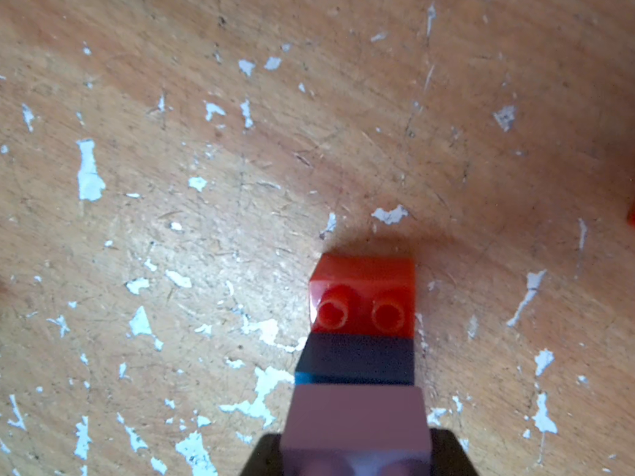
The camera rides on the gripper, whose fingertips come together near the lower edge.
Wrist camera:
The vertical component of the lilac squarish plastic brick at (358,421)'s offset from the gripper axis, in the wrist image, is 1 centimetre up.
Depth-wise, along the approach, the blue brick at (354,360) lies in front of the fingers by 2 centimetres.
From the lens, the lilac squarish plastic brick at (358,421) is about 9 centimetres away.
